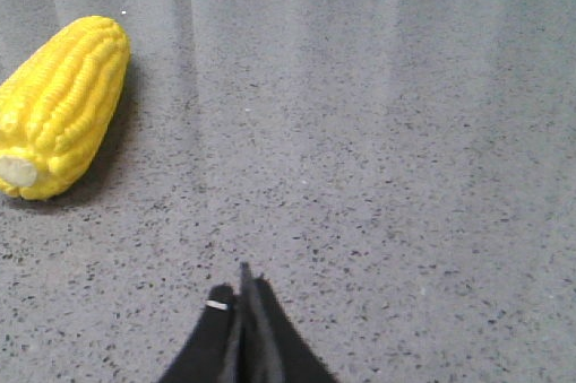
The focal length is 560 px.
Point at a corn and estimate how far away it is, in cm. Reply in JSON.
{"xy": [36, 135], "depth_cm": 22.6}
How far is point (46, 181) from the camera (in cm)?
23.4
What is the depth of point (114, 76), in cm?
29.7
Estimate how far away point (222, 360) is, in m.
0.083
